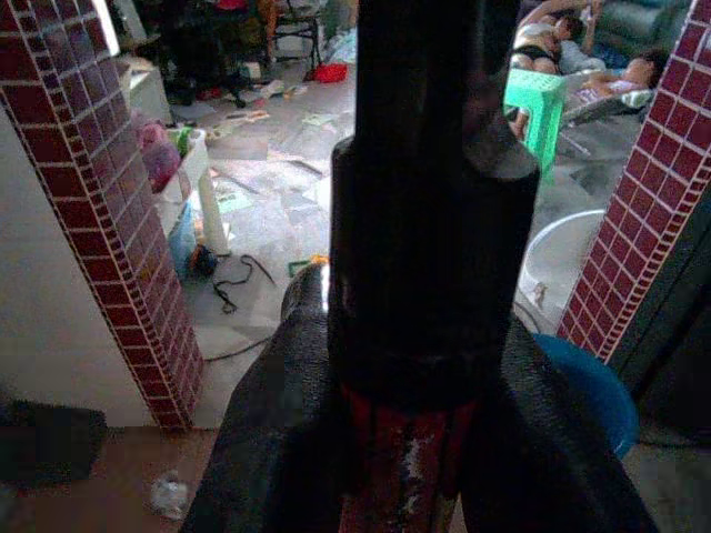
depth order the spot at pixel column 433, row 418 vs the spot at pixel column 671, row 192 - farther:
the spot at pixel column 671, row 192
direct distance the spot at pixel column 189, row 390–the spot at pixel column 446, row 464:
983 millimeters
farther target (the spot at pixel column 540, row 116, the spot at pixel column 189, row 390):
the spot at pixel column 540, row 116
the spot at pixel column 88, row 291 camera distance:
707 millimeters
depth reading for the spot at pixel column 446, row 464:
63 millimeters
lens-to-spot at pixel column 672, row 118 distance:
718 millimeters
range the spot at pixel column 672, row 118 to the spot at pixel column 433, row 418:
861 millimeters
